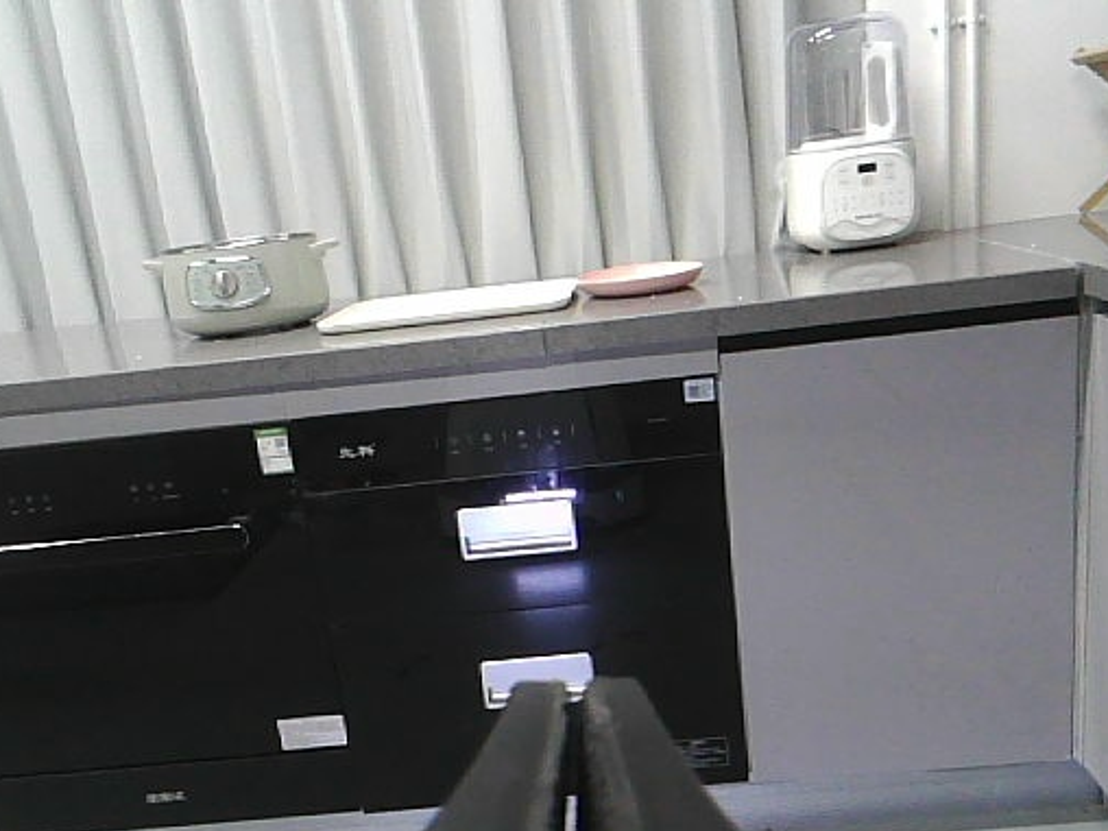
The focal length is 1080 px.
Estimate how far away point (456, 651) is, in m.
1.58
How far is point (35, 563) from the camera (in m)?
1.54
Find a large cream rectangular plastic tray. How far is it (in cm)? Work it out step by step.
Pixel: (502, 299)
Edge pixels: (320, 319), (572, 291)
Size in the image = sqrt((572 - 320)^2 + (319 - 291)^2) = 254 px
Real size ≈ 38.2 cm
Depth = focal length * real size / size in the image = 1080 * 38.2 / 254 = 162.4 cm
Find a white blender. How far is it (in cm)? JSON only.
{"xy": [851, 184], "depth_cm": 175.5}
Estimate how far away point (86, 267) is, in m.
2.10
